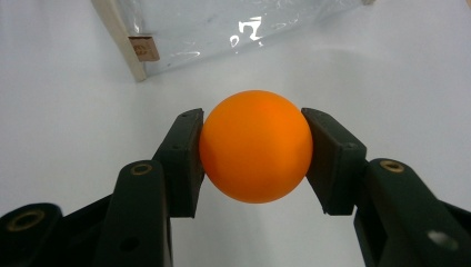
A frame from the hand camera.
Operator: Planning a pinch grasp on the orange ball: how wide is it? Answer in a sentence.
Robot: I'd put it at 42 mm.
